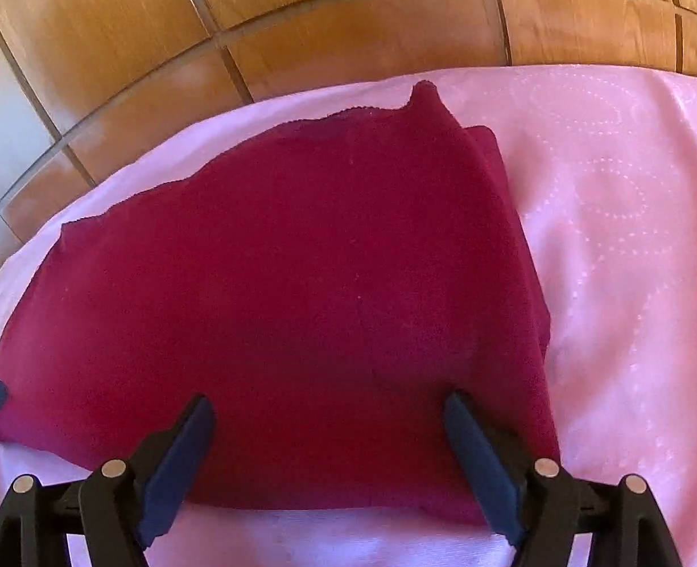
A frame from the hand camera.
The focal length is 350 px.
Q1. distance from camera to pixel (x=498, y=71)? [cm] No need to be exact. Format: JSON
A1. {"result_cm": 34}

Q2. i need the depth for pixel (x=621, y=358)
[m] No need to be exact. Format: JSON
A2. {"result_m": 0.11}

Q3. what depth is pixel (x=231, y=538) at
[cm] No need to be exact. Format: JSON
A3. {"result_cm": 11}

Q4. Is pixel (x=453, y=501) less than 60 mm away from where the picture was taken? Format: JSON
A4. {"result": false}

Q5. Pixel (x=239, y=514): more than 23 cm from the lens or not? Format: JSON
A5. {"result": false}

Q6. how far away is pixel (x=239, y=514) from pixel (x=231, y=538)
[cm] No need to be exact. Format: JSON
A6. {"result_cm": 1}

